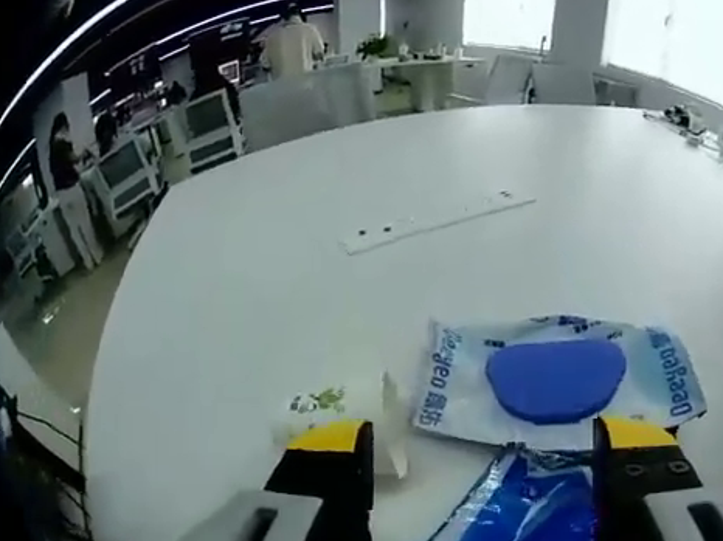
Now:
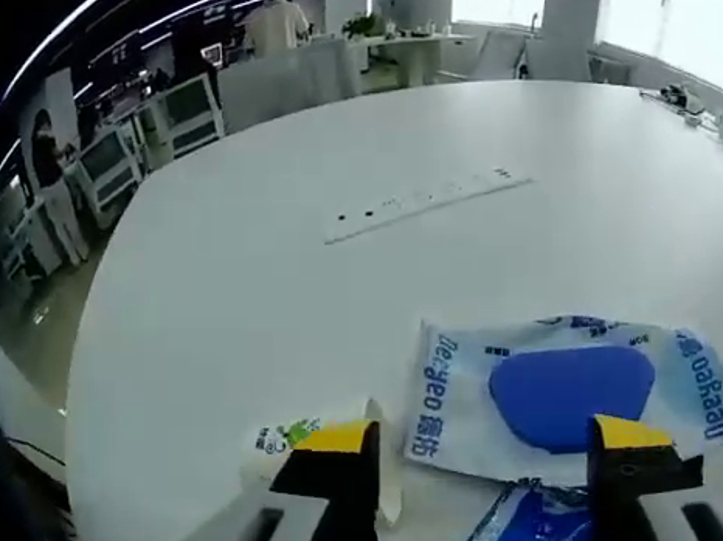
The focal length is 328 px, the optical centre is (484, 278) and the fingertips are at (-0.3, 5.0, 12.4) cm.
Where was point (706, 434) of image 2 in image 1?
[672, 412]
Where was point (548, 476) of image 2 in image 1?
[532, 442]
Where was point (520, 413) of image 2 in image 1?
[512, 392]
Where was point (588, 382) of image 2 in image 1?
[570, 369]
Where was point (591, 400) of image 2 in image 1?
[573, 384]
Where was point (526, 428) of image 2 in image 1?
[516, 404]
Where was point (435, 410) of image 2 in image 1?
[440, 388]
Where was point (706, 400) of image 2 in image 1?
[672, 384]
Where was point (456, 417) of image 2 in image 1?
[458, 394]
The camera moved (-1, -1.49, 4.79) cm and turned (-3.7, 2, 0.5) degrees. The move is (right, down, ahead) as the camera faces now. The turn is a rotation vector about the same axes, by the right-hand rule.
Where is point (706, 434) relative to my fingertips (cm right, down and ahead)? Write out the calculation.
Same point in image 1: (672, 412)
Lens distortion: too large to triangulate
Depth by eye ≈ 14.6 cm
Right of the camera ≈ 13.3 cm
Down from the camera ≈ 9.4 cm
Offset = (right, down, depth) - fingertips = (13.3, 9.4, 14.6) - (-0.3, 5.0, 12.4) = (13.6, 4.4, 2.2) cm
Between the fingers? no
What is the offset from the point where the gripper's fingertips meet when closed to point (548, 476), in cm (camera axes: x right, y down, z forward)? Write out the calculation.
Same point in image 1: (532, 442)
Lens distortion: too large to triangulate
Depth by eye ≈ 15.6 cm
Right of the camera ≈ 3.6 cm
Down from the camera ≈ 11.0 cm
Offset = (right, down, depth) - fingertips = (3.6, 11.0, 15.6) - (-0.3, 5.0, 12.4) = (3.9, 6.0, 3.2) cm
Between the fingers? no
